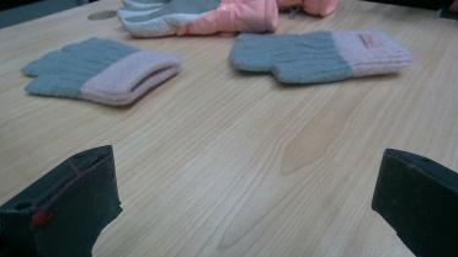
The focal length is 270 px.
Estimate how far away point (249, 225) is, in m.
0.138
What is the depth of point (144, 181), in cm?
16.4
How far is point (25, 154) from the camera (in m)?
0.188
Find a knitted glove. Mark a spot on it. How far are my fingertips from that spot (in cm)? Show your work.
Where the fingertips would meet: at (243, 165), depth ≈ 11.4 cm
Knitted glove: at (320, 57), depth ≈ 24.6 cm
Forward = object depth - fingertip depth = 24.6 - 11.4 = 13.2 cm
Right of the fingertips ≈ 8.3 cm
Down from the fingertips ≈ -9.1 cm
Total distance = sqrt(forward^2 + right^2 + down^2) = sqrt(13.2^2 + 8.3^2 + (-9.1)^2) = 18.1 cm
